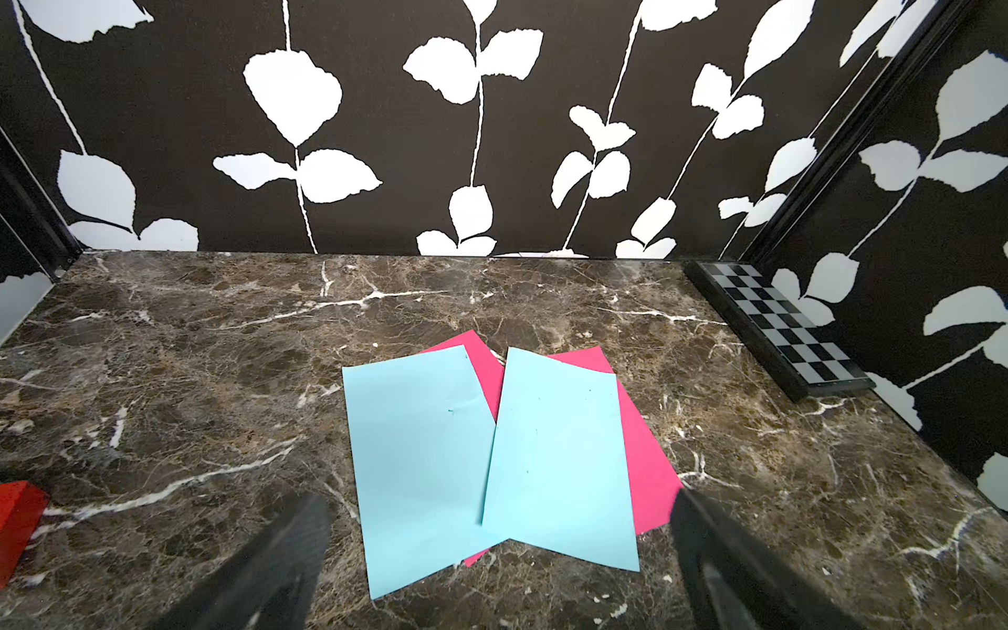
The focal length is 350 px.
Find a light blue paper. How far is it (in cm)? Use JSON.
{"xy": [418, 412], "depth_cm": 38.7}
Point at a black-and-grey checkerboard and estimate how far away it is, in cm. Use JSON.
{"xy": [820, 361], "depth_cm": 54.1}
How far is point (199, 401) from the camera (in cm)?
35.1
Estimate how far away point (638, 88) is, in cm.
51.1
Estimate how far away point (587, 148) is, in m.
0.556
